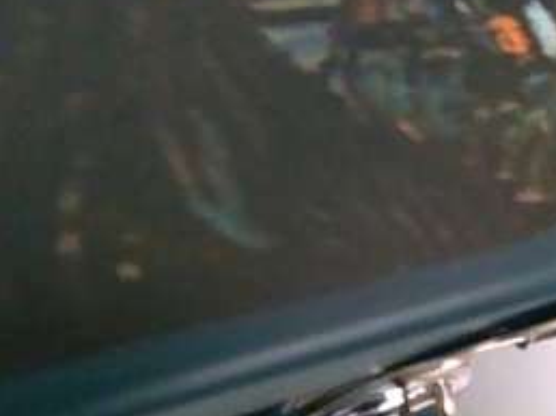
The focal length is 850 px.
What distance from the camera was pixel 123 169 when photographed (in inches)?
2.35

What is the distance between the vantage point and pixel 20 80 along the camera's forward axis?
6.0 centimetres

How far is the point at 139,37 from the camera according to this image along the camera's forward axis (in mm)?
63

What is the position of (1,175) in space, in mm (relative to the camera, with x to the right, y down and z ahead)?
(-18, -2, 58)

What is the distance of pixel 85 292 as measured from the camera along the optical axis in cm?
5.7

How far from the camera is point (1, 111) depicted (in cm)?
5.9

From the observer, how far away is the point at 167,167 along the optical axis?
6.0 cm

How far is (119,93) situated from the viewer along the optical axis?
6.1cm

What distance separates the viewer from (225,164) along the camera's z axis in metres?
0.061

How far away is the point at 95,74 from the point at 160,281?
0.61 inches

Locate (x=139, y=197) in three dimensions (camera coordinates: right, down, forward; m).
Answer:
(-0.009, -0.001, 0.059)

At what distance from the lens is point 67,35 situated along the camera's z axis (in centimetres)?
6.2

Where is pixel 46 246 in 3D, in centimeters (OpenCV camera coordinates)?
(-1.5, 0.3, 5.7)
